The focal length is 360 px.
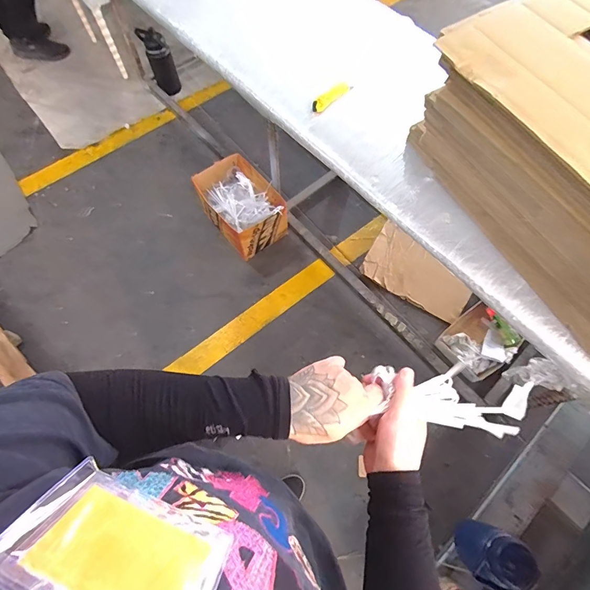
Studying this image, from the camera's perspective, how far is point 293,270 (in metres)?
1.619

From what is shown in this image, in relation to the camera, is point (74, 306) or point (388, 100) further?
point (74, 306)

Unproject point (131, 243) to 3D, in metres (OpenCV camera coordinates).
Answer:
(-0.788, -0.248, 1.733)

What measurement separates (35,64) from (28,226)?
0.976 metres

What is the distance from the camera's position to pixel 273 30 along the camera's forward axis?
1.406 metres

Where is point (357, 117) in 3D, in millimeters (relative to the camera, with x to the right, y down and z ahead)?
(167, -479, 969)

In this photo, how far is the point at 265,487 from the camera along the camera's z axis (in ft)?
1.171

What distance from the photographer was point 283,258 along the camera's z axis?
5.371 ft

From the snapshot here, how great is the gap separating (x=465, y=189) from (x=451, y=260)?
156mm

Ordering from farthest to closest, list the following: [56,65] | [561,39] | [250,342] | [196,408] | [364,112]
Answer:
[56,65] → [250,342] → [364,112] → [561,39] → [196,408]

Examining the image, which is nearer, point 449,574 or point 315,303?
point 449,574

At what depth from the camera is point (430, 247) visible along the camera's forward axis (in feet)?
2.801

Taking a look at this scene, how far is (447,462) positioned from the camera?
1.295m

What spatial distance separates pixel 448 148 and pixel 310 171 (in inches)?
39.32

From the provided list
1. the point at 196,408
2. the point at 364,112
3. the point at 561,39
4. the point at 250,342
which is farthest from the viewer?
the point at 250,342

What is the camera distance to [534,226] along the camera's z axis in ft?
2.190

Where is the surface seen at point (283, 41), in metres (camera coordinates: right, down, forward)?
(-0.044, -0.986, 1.399)

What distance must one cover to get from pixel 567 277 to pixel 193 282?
1.335 m

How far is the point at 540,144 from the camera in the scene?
55.7cm

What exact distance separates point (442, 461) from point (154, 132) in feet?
6.777

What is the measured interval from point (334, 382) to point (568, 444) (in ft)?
4.003

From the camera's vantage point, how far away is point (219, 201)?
161.3 cm

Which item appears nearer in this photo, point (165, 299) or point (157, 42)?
point (165, 299)
